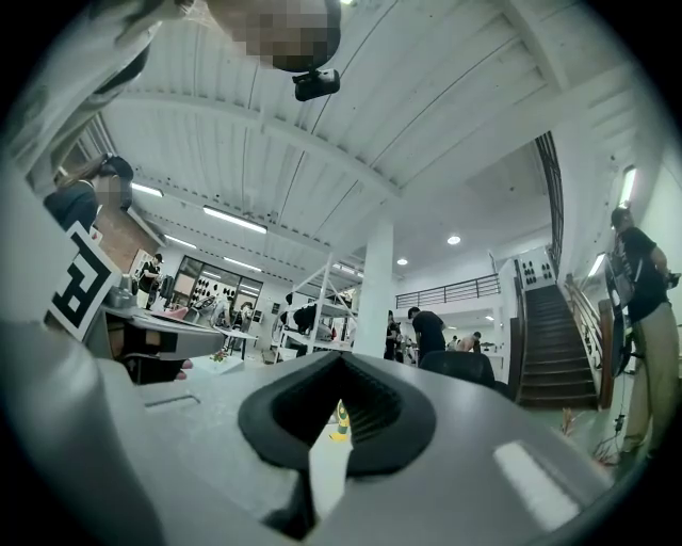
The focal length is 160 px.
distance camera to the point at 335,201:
2.2m.
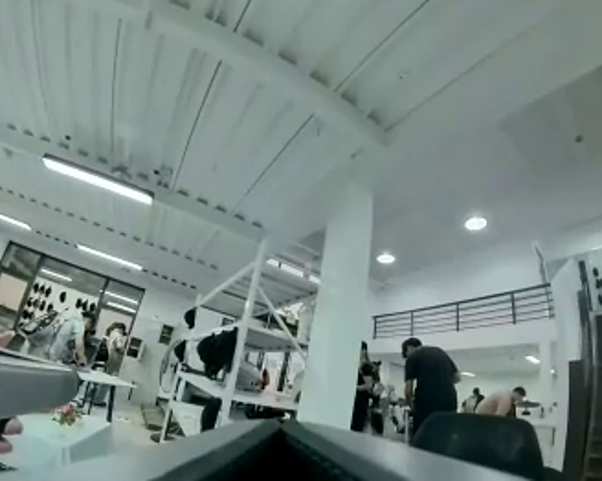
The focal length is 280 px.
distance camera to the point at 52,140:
2.0m.
